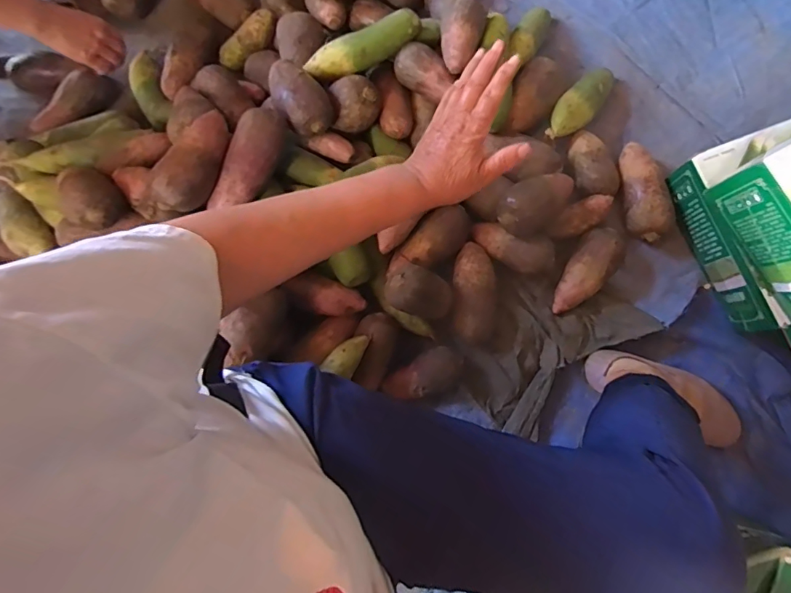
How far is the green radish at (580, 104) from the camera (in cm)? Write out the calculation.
Edges: (611, 72), (548, 136)
Actual size ≈ 16.1 cm
Apparent size = √((611 − 548)² + (136 − 72)²) = 90 px
Focal length ≈ 480 px
Distance = focal length × actual size ÷ apparent size = 480 × 16.1 ÷ 90 = 85.9 cm
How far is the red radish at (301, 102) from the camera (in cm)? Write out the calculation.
Edges: (275, 62), (325, 131)
Actual size ≈ 13.8 cm
Apparent size = √((325 − 275)² + (131 − 62)²) = 85 px
Distance = focal length × actual size ÷ apparent size = 480 × 13.8 ÷ 85 = 77.9 cm
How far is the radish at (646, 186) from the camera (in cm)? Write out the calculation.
Edges: (640, 144), (652, 243)
Actual size ≈ 16.9 cm
Apparent size = √((652 − 640)² + (243 − 144)²) = 100 px
Distance = focal length × actual size ÷ apparent size = 480 × 16.9 ÷ 100 = 81.1 cm
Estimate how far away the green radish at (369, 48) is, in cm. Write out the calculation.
Edges: (308, 73), (420, 20)
Actual size ≈ 21.0 cm
Apparent size = √((420 − 308)² + (73 − 20)²) = 124 px
Distance = focal length × actual size ÷ apparent size = 480 × 21.0 ÷ 124 = 81.3 cm
